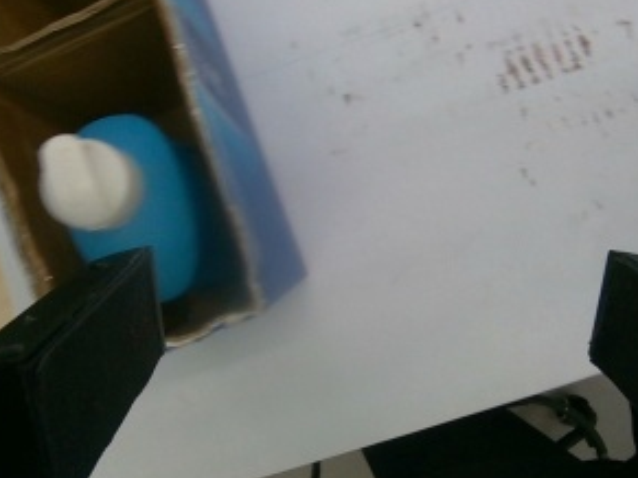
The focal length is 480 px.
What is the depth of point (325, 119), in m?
0.360
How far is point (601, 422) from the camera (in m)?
0.929
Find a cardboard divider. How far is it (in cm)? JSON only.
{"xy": [82, 71], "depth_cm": 24.7}
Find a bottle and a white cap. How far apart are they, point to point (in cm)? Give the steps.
Bottle: at (119, 189), depth: about 17.4 cm
White cap: at (88, 178), depth: about 16.7 cm
Gap across the image: about 0.8 cm
Depth gap = 17.4 - 16.7 = 0.7 cm
Distance = sqrt(gap across the image^2 + depth gap^2) = sqrt(0.8^2 + 0.7^2) = 1.1 cm
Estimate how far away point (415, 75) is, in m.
0.357
